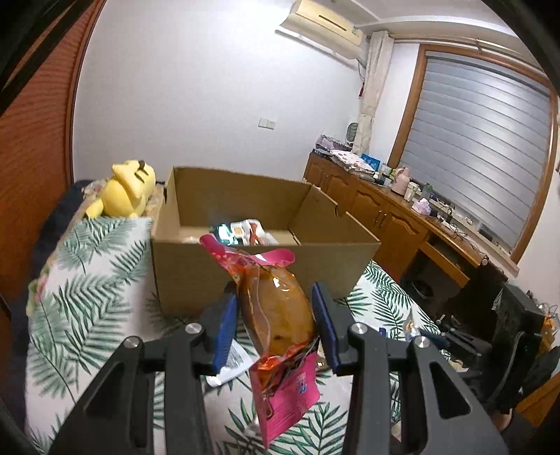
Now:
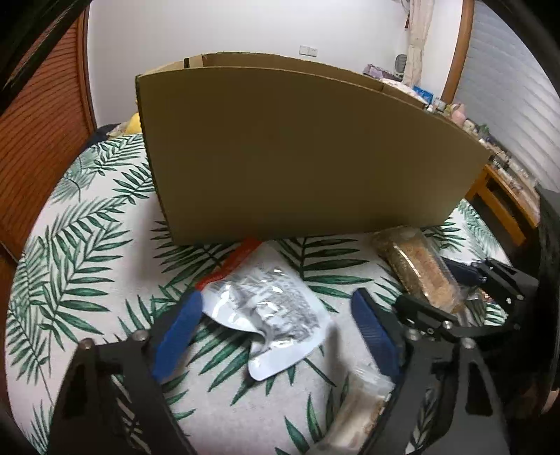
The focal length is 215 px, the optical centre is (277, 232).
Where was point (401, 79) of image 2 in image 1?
[350, 148]
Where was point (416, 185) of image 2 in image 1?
[307, 280]
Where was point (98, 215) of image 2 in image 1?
[104, 289]
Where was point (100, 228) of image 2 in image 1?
[108, 299]
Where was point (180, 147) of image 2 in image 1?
[171, 272]
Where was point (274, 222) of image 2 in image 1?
hidden
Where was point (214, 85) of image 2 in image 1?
[188, 249]
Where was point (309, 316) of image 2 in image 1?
[238, 356]
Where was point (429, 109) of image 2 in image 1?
[375, 177]
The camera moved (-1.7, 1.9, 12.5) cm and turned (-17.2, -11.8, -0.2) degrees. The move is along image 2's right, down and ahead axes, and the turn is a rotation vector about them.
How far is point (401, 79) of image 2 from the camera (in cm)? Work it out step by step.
In image 1: (350, 148)
Lens distortion: too large to triangulate
Depth ≈ 140.0 cm
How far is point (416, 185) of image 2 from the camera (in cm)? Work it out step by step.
In image 1: (307, 280)
Lens distortion: too large to triangulate
Depth ≈ 14.8 cm
